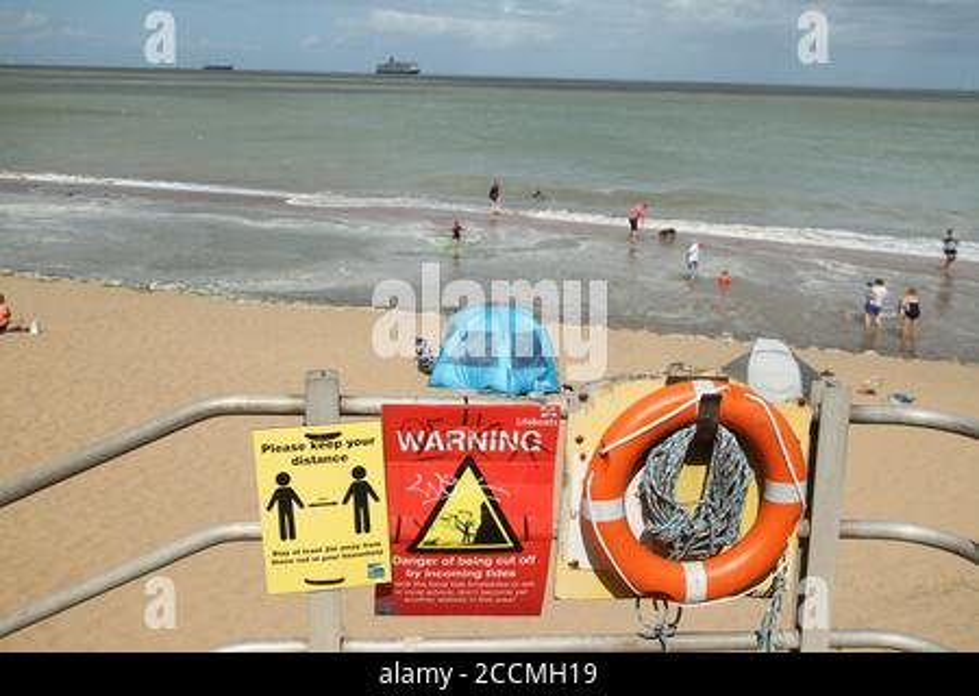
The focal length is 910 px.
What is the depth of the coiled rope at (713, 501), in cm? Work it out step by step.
Edges: (695, 424), (695, 560)
Physical span ≈ 35.1 cm
Span in pixels = 560 − 424 = 136 px
Distance = focal length × physical span ÷ span in pixels = 910 × 35.1 ÷ 136 = 234.9 cm
